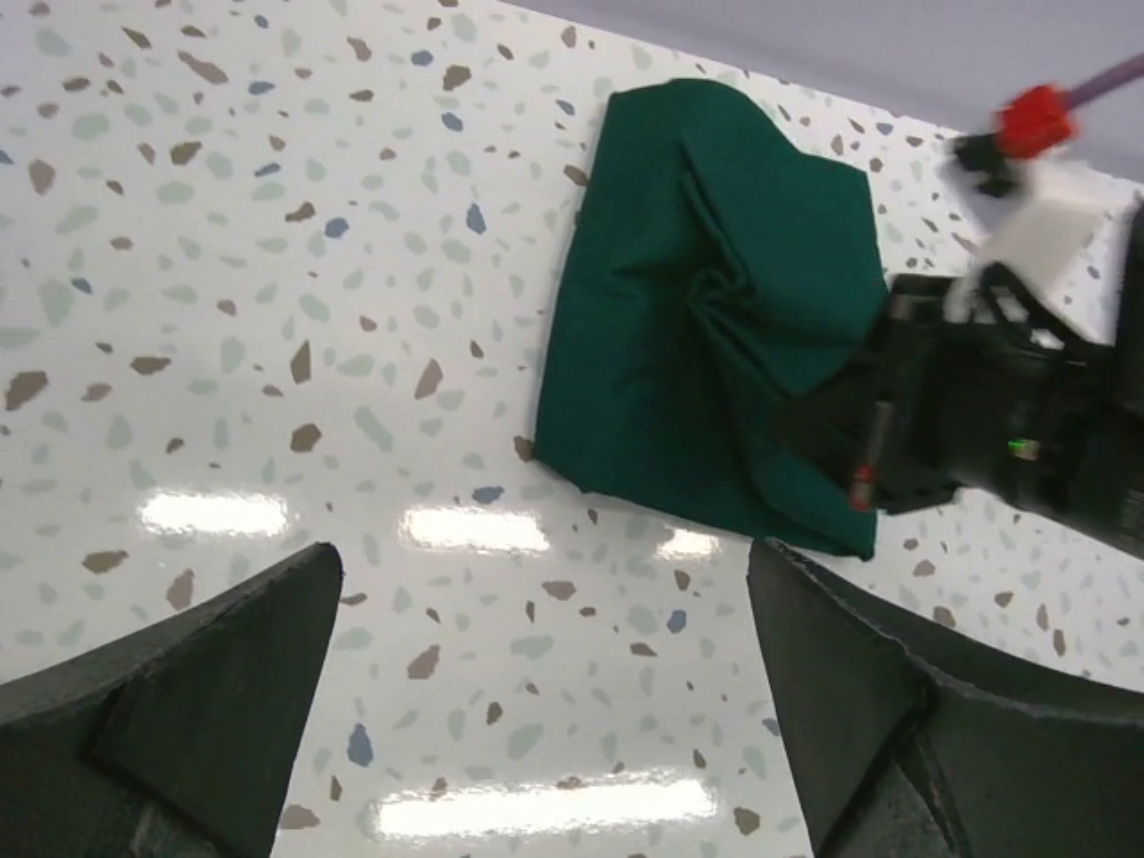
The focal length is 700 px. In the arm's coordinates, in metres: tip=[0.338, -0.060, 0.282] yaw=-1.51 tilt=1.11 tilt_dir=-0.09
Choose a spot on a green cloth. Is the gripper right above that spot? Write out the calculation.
Green cloth: at (724, 286)
Where the gripper would land: (420, 587)
Offset right in the image: about 0.164 m
Offset up in the image: about 0.177 m
Image right, in the arm's axes = (cos(yaw), sin(yaw)) = (cos(-1.51), sin(-1.51)) = (0.061, -0.998)
Image up, in the arm's axes = (-sin(yaw), cos(yaw)) = (0.998, 0.061)
Move = offset right * image right + offset up * image up = 0.164 * (0.061, -0.998) + 0.177 * (0.998, 0.061) = (0.187, -0.153) m
Target = tip + move = (0.338, -0.060) + (0.187, -0.153) = (0.525, -0.213) m
Distance to move = sqrt(0.187^2 + (-0.153)^2) = 0.242 m
Lined up (within 0.02 m)? 0.242 >= 0.02, so no
